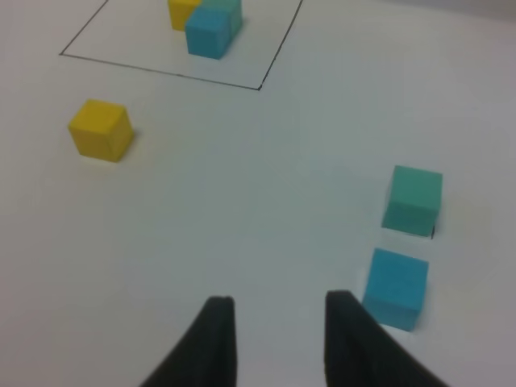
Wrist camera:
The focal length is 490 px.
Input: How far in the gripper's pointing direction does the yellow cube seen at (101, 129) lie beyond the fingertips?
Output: 32.3 cm
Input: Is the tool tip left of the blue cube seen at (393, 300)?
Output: yes
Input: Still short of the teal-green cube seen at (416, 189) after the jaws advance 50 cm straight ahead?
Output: no
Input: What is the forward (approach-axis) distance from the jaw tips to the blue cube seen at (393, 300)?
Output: 17.7 cm
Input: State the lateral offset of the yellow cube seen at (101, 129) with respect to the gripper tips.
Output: left by 13.1 cm
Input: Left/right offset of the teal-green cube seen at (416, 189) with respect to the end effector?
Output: right by 13.0 cm
